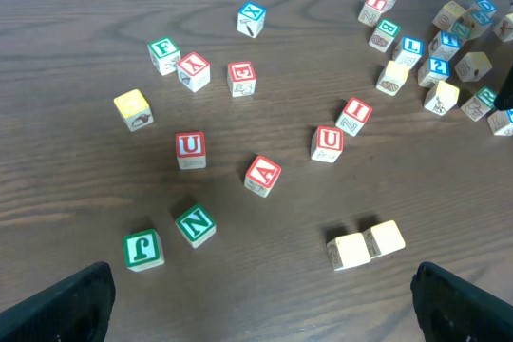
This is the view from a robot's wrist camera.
The green block near (196, 224) has a width of 0.030 metres.
Between the yellow-topped block near (130, 103) and the green block near (196, 224), the distance is 0.160 metres.
